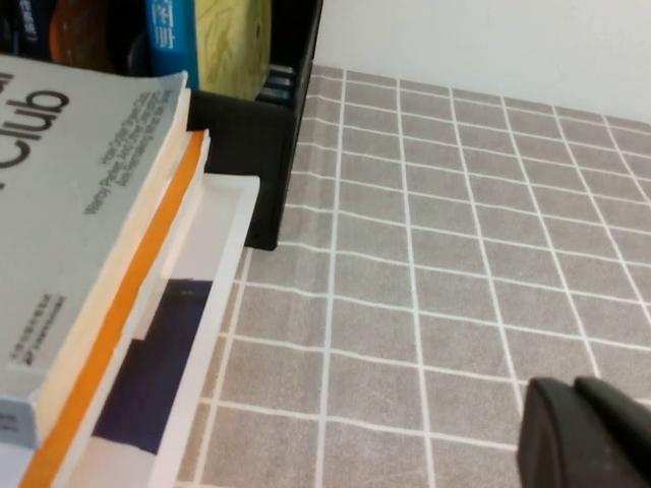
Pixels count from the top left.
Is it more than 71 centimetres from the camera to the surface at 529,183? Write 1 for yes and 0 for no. 0
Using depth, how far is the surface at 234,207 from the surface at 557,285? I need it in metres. Roughly 0.206 metres in a straight line.
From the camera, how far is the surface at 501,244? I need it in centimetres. Estimated at 40.2 centimetres.
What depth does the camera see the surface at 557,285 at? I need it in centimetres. Its depth is about 38.1 centimetres.
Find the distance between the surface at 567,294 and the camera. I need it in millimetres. Roughly 376 millimetres.
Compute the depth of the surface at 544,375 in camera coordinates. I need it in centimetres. 32.3 centimetres, roughly.
